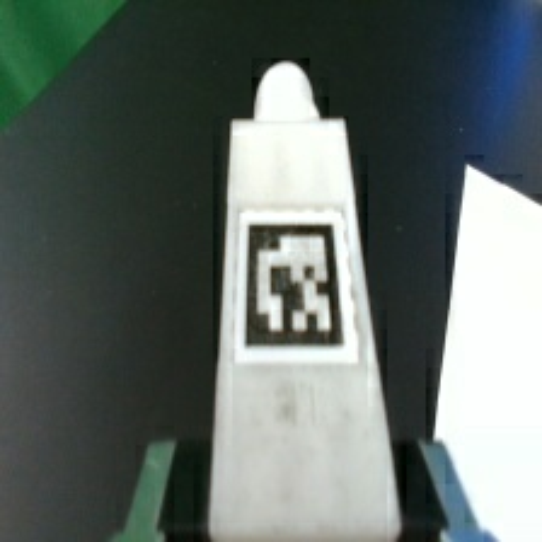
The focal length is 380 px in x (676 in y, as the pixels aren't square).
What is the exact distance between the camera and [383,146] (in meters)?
0.23

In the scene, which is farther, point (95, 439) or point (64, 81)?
point (64, 81)

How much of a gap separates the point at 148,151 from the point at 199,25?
0.09 meters

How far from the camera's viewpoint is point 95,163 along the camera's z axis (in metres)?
0.21

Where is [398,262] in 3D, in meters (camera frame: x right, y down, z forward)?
(0.062, -0.001, 0.193)

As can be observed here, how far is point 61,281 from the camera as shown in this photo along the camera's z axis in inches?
7.05

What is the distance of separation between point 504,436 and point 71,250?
0.658 ft

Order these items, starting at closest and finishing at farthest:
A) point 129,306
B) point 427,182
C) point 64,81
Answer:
point 129,306 < point 427,182 < point 64,81

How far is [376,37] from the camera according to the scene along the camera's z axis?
28.0 cm

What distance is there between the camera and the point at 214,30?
0.902ft

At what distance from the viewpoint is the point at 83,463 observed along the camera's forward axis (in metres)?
0.15

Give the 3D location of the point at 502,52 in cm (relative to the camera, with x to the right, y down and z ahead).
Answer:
(16.7, -8.9, 28.2)

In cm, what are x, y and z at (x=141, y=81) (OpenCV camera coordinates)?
(-8.5, -6.7, 24.6)

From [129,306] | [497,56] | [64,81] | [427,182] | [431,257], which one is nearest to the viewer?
[129,306]

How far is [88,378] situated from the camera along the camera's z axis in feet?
0.52

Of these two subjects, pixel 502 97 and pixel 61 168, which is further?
pixel 502 97

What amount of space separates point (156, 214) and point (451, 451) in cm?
15.1

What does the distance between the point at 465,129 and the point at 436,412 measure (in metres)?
0.13

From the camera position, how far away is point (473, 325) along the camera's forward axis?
18.0 cm

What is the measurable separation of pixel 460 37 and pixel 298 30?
12.1cm

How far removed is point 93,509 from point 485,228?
0.657 feet

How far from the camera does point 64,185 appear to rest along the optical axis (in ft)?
0.67
